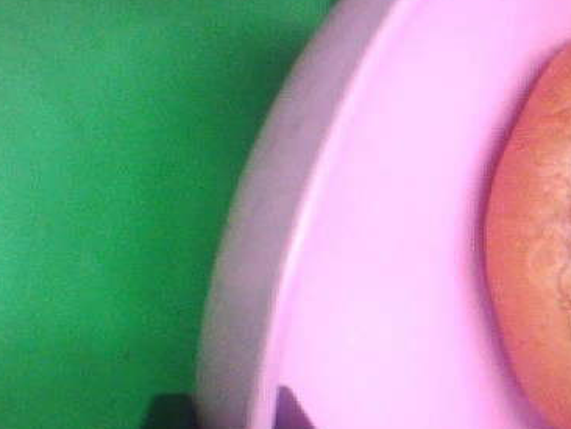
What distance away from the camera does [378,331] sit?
154 millimetres

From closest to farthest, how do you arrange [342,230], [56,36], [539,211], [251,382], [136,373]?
[251,382]
[342,230]
[539,211]
[56,36]
[136,373]

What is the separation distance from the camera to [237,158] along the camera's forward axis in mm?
236

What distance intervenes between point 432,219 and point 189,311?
9.3cm

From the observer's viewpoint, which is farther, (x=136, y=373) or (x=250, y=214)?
(x=136, y=373)

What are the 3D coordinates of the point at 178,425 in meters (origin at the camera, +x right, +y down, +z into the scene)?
(-0.014, 0.028, 0.103)

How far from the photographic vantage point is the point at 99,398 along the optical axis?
212 mm

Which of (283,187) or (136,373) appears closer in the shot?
(283,187)

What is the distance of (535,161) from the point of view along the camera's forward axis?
0.168 m

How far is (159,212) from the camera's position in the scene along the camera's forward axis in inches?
8.61

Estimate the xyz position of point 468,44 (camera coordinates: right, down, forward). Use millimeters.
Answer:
(35, -33, 157)

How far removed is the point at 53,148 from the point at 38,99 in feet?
0.042

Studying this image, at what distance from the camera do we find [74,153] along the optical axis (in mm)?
197

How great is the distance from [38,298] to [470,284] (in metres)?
0.105

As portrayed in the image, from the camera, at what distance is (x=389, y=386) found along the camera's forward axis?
15.7cm

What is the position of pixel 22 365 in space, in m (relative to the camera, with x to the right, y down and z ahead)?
(-0.067, 0.039, 0.194)

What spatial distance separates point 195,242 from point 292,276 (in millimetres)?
129

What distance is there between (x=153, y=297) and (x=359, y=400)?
0.088 m

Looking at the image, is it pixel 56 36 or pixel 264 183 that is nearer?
pixel 264 183

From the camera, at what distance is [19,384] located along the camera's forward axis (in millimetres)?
194

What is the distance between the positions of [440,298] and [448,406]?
0.077 feet

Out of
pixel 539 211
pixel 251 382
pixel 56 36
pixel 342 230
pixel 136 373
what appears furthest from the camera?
pixel 136 373

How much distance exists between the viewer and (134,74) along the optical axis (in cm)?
20.8
